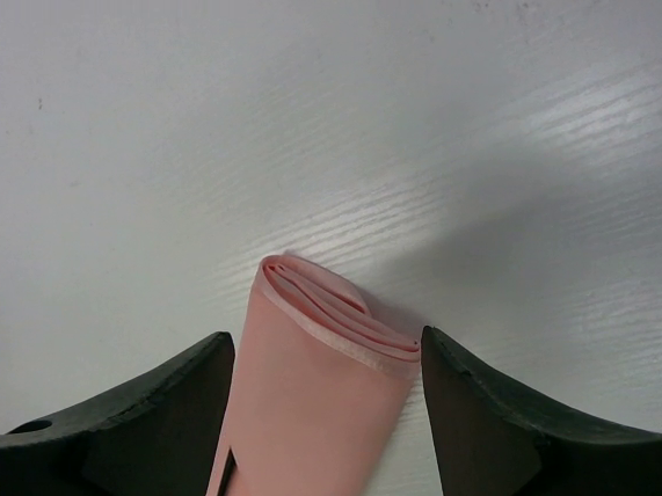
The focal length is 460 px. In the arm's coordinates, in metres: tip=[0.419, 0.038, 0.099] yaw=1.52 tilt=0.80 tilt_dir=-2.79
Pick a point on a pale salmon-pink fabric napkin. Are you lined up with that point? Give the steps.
Pale salmon-pink fabric napkin: pixel (325, 376)
Going straight down, the gripper lands at: (387, 300)
Gap right in the picture ~ -0.024 m
Gap up in the picture ~ -0.033 m
Picture right, in the arm's axes = (cos(yaw), sin(yaw)) = (cos(1.52), sin(1.52)) = (0.051, 0.999)
Picture up, in the arm's axes = (-sin(yaw), cos(yaw)) = (-0.999, 0.051)
Move = gap right * picture right + gap up * picture up = -0.024 * (0.051, 0.999) + (-0.033) * (-0.999, 0.051) = (0.032, -0.026) m
New position = tip + move = (0.419, 0.038) + (0.032, -0.026) = (0.451, 0.012) m
Distance to move = sqrt(0.032**2 + (-0.026)**2) = 0.041 m
Lined up (within 0.02 m)? 0.041 >= 0.02, so no
